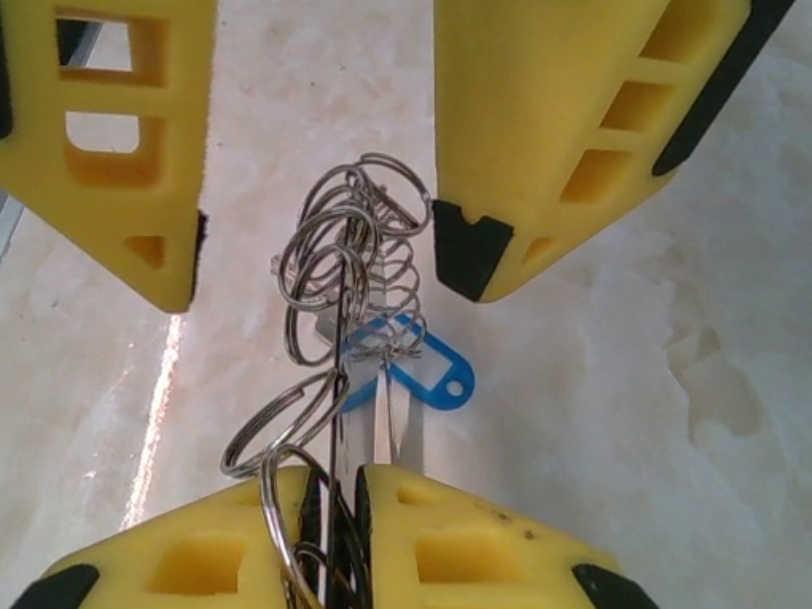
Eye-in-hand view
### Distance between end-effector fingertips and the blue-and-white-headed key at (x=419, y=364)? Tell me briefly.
Around 137 mm to the blue-and-white-headed key at (x=419, y=364).

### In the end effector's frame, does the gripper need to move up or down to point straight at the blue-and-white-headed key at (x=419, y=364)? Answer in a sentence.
Go down.

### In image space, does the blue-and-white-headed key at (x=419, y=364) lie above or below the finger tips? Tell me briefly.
The blue-and-white-headed key at (x=419, y=364) appears above the finger tips in the image.

